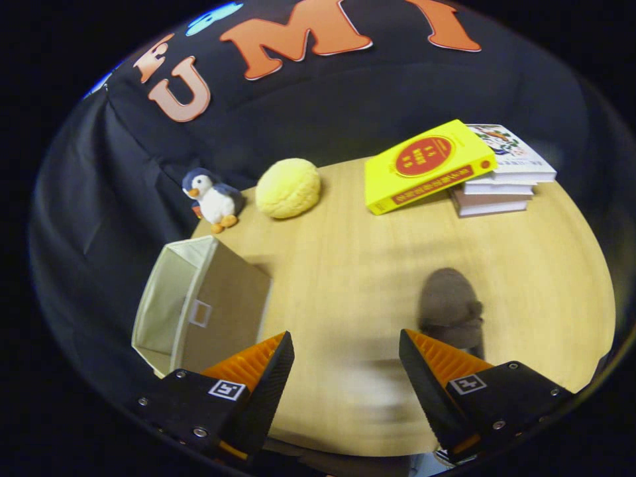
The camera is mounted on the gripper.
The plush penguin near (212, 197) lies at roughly 577 millimeters from the camera.
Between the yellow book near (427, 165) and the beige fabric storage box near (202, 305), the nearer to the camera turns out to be the beige fabric storage box.
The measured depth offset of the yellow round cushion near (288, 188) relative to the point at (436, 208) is 80 millimeters.
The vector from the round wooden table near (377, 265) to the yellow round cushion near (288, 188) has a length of 260 millimeters.
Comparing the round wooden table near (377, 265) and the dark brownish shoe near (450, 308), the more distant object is the round wooden table.
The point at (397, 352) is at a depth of 248 millimeters.
